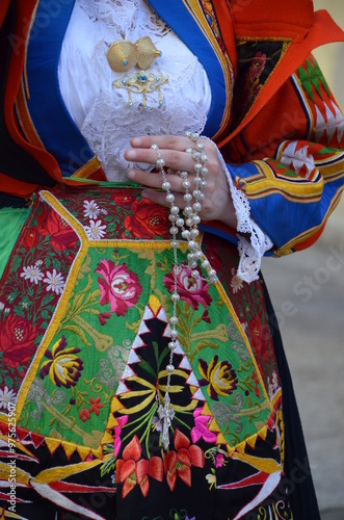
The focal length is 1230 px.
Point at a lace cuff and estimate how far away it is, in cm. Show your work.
Position in the image: (246, 228)
Opposite edges: (217, 149), (257, 279)
Size in the image = √((257 − 217)² + (279 − 149)²) = 136 px
True size ≈ 17.0 cm
Depth = focal length × true size ÷ size in the image = 1230 × 17.0 ÷ 136 = 153.8 cm
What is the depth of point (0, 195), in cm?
157.8
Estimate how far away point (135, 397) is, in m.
1.456
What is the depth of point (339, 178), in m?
1.671
